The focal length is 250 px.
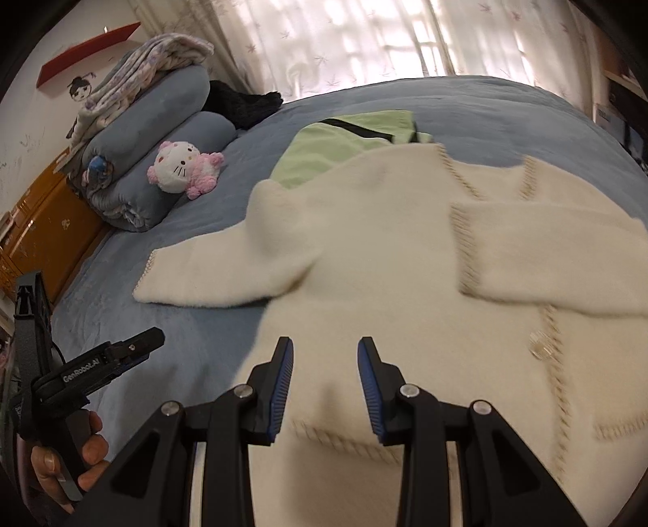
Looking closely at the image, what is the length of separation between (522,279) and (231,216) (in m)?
0.486

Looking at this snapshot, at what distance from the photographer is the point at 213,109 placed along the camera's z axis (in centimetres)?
90.3

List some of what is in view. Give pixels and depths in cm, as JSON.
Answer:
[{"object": "blue bed", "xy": [202, 345], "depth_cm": 27.8}]

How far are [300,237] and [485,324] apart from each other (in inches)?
8.76

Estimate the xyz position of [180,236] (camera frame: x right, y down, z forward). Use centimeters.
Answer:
(-32.8, -9.6, 49.4)

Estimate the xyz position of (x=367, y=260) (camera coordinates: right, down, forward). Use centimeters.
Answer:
(4.5, -2.0, 25.9)

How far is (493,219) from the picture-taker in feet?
0.799

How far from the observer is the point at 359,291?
241 millimetres

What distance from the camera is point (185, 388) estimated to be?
243mm

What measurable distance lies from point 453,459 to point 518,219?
0.270 meters

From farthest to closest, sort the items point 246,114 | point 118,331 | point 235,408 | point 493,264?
point 246,114, point 118,331, point 493,264, point 235,408

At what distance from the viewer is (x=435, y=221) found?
0.267 m

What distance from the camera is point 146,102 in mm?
504

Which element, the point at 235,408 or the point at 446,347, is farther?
the point at 446,347

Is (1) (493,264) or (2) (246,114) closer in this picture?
(1) (493,264)

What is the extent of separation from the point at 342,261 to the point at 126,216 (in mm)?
799

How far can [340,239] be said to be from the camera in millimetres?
285

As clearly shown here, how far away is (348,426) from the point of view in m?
0.163
